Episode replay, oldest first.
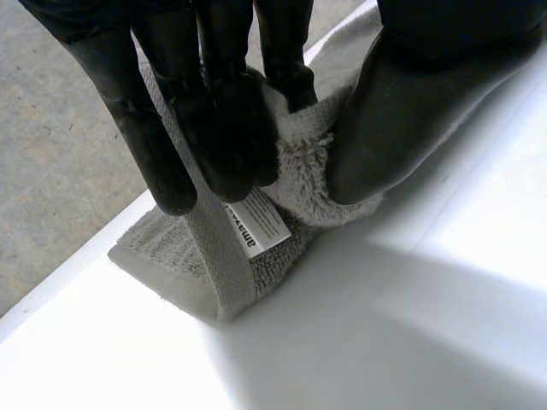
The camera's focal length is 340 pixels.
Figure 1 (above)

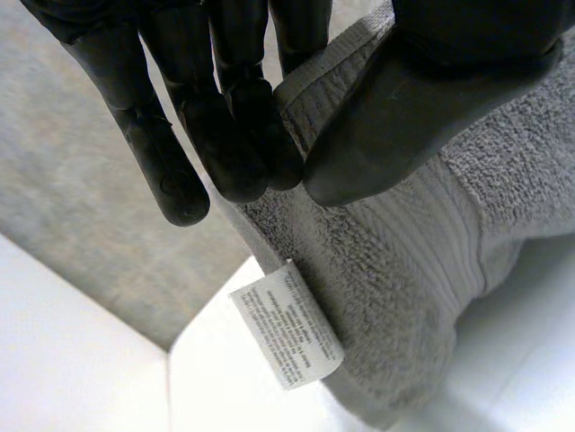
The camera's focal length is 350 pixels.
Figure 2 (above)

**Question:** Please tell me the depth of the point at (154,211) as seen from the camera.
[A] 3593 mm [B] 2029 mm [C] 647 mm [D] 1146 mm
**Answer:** [C]

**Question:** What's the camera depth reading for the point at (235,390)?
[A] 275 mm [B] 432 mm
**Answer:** [B]

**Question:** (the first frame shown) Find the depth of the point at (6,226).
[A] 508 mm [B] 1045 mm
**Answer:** [A]

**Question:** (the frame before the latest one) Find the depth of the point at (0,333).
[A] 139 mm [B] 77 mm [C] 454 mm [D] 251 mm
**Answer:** [C]

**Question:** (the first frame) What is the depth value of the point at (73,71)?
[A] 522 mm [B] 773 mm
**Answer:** [A]

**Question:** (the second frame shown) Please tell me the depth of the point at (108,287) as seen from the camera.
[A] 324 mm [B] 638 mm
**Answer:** [B]

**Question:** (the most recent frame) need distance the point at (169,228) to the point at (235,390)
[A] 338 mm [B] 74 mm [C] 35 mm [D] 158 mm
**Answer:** [A]

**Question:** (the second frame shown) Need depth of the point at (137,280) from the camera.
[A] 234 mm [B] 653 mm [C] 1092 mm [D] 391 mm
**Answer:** [B]

